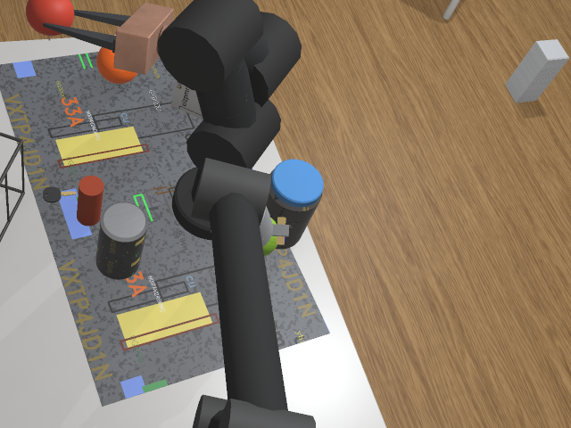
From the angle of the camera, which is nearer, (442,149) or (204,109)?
(204,109)

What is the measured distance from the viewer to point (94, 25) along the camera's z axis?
101.42 inches

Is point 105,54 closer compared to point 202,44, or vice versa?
point 202,44

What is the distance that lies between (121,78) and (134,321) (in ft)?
1.442

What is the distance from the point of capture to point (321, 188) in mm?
1202

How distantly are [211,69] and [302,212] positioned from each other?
30.0 cm

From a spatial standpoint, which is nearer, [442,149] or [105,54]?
[105,54]

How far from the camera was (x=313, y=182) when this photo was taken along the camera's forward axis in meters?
1.204

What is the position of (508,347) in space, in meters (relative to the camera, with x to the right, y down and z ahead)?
(0.651, 0.390, 2.315)

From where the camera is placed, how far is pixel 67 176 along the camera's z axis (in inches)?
49.78

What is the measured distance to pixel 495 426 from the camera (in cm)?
216.6

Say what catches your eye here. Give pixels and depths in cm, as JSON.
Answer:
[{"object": "jar", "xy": [294, 196], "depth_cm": 118.1}, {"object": "key", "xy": [55, 194], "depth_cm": 123.8}]

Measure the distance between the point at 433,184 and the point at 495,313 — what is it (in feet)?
1.550

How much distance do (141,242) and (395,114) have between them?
68.05 inches

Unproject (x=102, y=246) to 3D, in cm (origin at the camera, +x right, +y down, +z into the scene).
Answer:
(-26.1, 4.6, 112.8)

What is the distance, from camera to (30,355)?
3.600 ft

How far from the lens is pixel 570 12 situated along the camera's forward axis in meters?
3.280

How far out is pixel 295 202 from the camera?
1.179 metres
